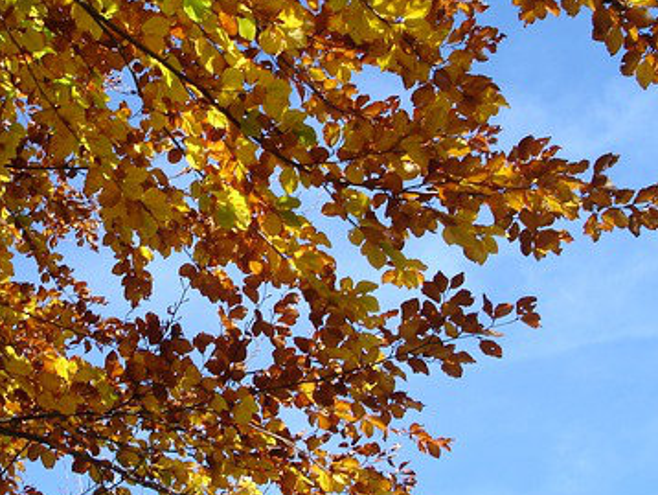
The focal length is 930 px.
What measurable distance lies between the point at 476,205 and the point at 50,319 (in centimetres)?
199

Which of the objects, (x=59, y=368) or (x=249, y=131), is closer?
(x=249, y=131)

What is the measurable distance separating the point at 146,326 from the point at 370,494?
94 centimetres

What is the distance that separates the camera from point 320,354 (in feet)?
8.95

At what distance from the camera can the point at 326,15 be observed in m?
2.59

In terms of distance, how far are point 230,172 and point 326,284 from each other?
412 mm

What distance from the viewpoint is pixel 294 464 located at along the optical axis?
10.4ft

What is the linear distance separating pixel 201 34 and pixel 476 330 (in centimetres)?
107

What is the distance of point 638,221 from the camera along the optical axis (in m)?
2.41

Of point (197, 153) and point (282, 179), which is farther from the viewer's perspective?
point (197, 153)

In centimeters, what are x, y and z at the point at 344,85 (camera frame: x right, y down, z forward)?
(5, -49, 286)

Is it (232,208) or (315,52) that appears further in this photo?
(315,52)

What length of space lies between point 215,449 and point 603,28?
1.64 meters

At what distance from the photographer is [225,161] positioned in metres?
2.61

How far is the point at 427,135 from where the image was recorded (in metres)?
2.15

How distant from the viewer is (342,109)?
248 cm

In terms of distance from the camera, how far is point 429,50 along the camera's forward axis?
2206mm

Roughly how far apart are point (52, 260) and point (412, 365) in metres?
2.46

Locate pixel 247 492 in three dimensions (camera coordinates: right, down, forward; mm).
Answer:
(-346, 1032, 3894)

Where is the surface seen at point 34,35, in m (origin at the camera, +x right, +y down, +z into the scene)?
(-0.75, -0.54, 2.31)

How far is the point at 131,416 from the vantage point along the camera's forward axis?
2.87 m
